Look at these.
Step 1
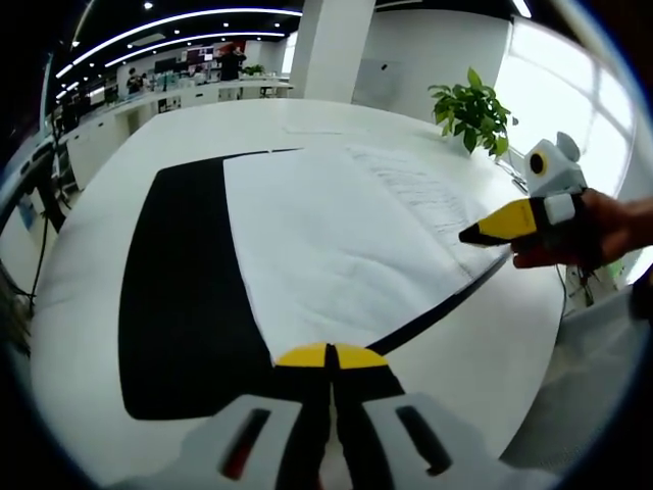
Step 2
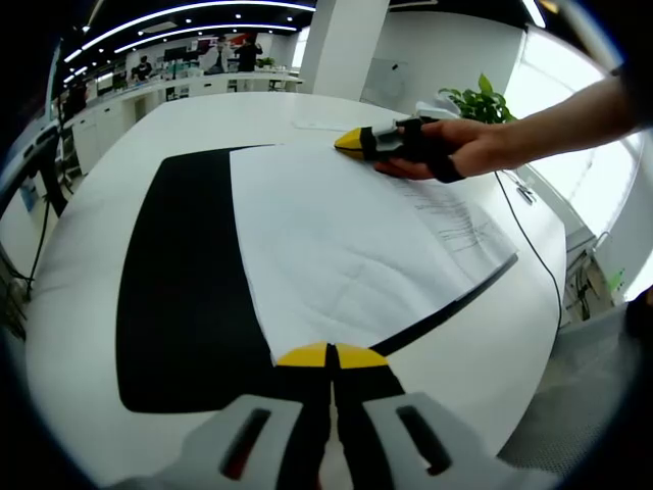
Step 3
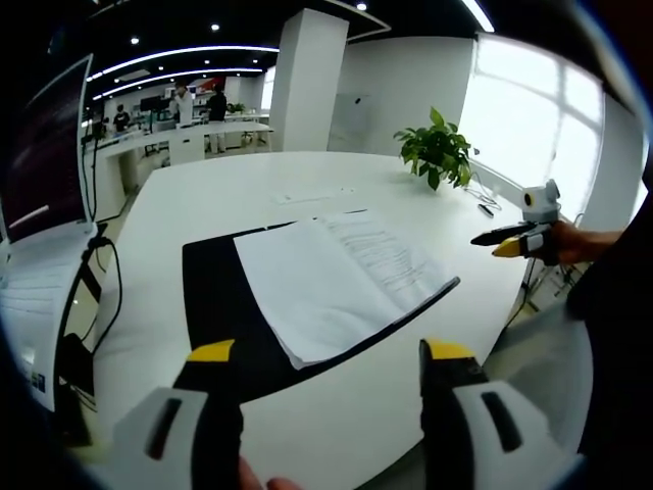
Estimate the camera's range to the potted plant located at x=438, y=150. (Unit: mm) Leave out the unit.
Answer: 796
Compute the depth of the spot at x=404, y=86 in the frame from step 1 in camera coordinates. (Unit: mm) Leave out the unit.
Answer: 2254
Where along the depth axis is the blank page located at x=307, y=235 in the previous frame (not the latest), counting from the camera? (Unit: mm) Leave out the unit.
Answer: 182
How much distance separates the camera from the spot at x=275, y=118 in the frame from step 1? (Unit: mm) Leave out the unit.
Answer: 490
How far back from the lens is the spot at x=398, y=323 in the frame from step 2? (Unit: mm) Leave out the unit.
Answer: 140
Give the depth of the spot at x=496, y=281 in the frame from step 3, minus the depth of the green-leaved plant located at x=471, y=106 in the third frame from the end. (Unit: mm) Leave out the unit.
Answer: -153
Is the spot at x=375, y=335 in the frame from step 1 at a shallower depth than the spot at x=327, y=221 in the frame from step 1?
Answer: Yep
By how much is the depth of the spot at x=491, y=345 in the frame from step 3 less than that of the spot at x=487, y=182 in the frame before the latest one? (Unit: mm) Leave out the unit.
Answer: 257
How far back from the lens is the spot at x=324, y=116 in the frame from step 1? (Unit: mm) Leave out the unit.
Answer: 587
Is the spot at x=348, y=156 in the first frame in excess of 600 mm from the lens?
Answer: Nope
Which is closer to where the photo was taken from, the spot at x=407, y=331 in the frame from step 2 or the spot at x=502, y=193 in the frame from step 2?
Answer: spot at x=407, y=331 in the frame from step 2
